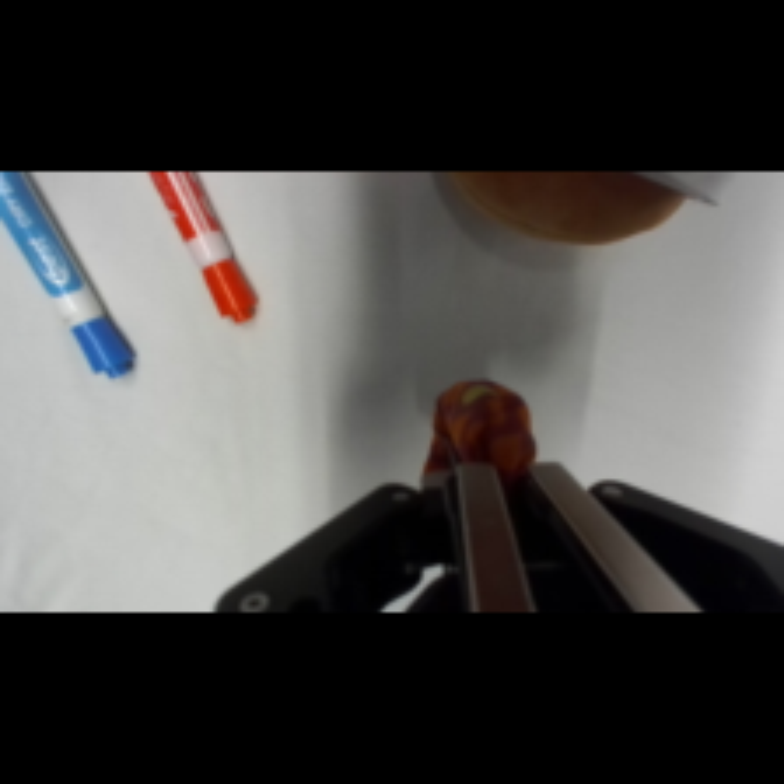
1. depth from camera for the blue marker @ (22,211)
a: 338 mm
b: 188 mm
b
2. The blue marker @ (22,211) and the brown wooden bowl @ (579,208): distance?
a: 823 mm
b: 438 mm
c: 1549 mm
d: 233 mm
d
